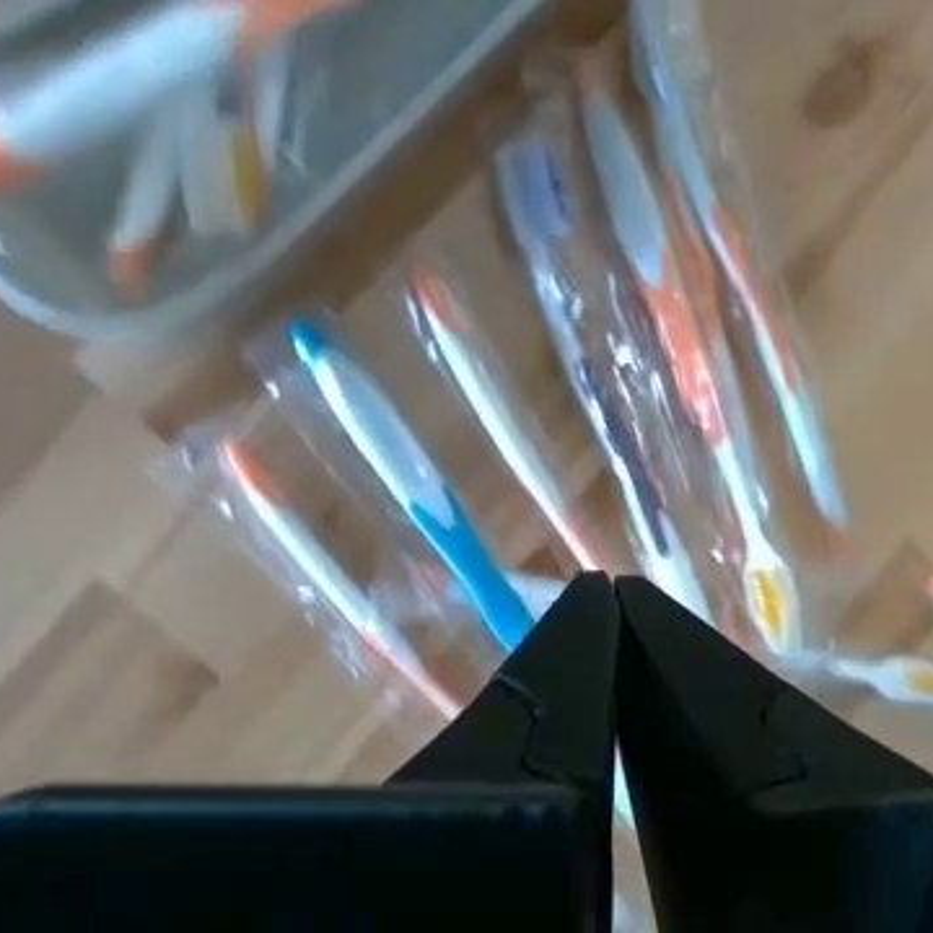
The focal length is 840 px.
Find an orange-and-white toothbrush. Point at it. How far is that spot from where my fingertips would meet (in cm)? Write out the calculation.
Where the fingertips would meet: pixel (603, 620), depth ≈ 11.0 cm
Orange-and-white toothbrush: pixel (703, 371), depth ≈ 24.8 cm
Forward = object depth - fingertip depth = 24.8 - 11.0 = 13.8 cm
Right of the fingertips ≈ 4.2 cm
Down from the fingertips ≈ -4.9 cm
Distance = √(forward² + right² + down²) = √(13.8² + 4.2² + (-4.9)²) = 15.2 cm
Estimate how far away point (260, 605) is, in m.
0.235
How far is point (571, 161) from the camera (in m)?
0.242
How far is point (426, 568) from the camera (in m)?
0.241
